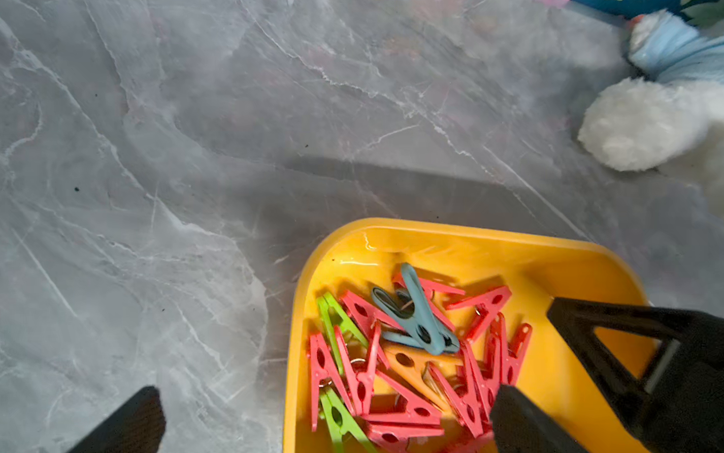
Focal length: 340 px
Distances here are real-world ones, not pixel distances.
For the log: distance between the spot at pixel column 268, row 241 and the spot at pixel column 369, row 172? 95 mm
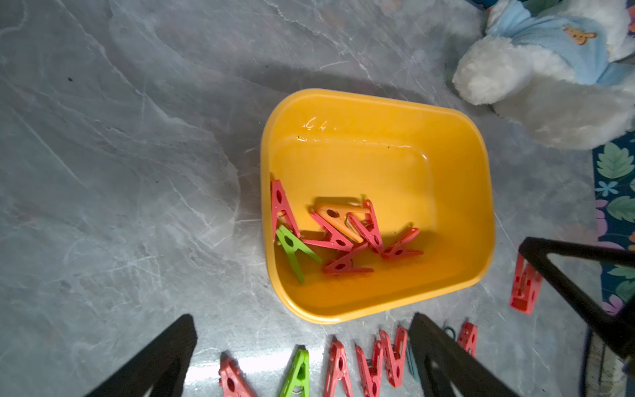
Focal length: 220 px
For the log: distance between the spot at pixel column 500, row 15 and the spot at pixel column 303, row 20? 314 mm
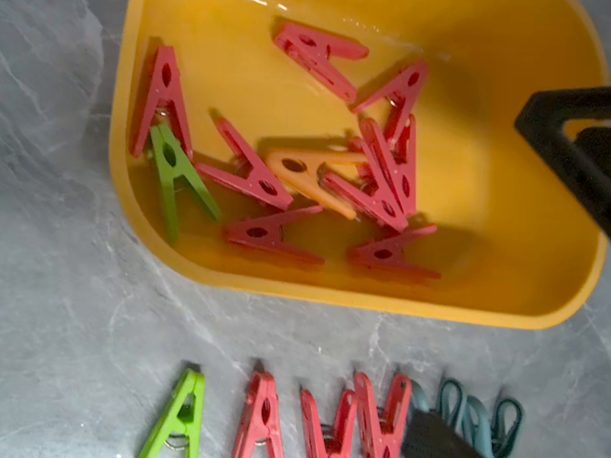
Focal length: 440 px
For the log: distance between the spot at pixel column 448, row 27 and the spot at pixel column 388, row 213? 111 mm
